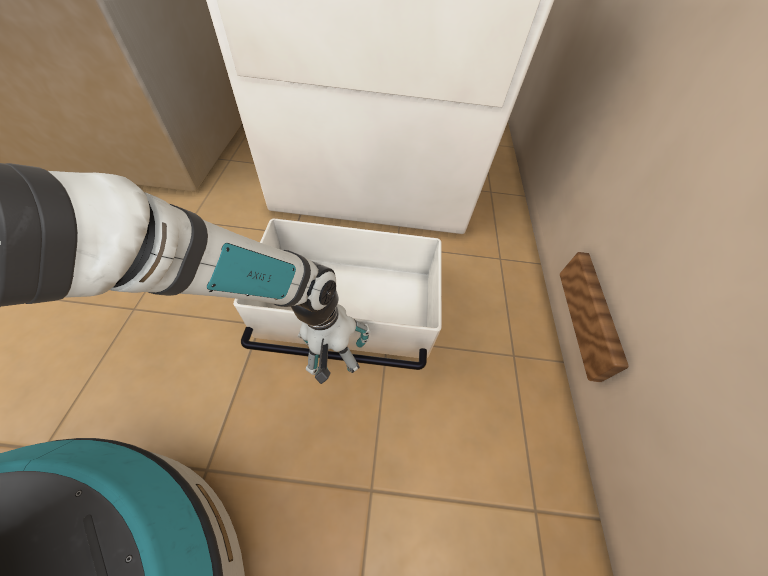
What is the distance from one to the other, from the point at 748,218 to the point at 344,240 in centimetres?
77.3

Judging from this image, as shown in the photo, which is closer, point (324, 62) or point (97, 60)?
point (324, 62)

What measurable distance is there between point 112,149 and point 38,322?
59.3 centimetres

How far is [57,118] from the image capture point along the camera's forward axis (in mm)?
1005

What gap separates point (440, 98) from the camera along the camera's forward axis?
79.3cm

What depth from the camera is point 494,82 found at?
0.75 m

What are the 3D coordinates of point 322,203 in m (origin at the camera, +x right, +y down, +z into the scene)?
(-0.212, -0.291, 1.111)

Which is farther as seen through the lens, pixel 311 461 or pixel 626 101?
pixel 626 101

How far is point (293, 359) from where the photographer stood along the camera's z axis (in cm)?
85.9

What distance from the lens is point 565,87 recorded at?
1092mm

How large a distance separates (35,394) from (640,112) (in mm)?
1549

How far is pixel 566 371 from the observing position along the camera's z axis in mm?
888

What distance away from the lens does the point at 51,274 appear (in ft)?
0.61

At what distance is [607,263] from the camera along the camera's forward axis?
2.546ft

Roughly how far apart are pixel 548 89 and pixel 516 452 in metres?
1.27

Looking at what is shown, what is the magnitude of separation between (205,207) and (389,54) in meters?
0.82

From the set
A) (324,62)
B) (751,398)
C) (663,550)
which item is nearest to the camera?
(751,398)

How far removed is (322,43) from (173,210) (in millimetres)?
683

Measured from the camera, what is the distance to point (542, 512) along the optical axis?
0.70 m

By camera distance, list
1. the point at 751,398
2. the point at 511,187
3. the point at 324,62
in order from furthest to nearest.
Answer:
the point at 511,187
the point at 324,62
the point at 751,398

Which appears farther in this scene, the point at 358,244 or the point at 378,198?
the point at 378,198

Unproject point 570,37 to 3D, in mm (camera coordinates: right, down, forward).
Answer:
(635, -853, 1100)

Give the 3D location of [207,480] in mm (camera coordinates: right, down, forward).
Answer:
(-379, 413, 692)
